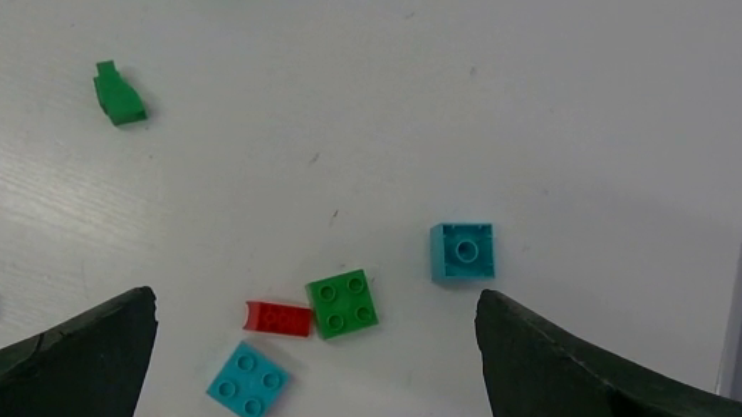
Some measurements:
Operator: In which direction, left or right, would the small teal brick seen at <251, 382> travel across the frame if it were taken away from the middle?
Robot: left
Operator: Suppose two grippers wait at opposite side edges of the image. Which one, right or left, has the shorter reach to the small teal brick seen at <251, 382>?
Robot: left
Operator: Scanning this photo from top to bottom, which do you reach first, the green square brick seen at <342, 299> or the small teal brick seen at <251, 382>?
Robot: the green square brick
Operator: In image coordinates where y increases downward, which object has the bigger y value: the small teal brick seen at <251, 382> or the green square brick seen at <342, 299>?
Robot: the small teal brick
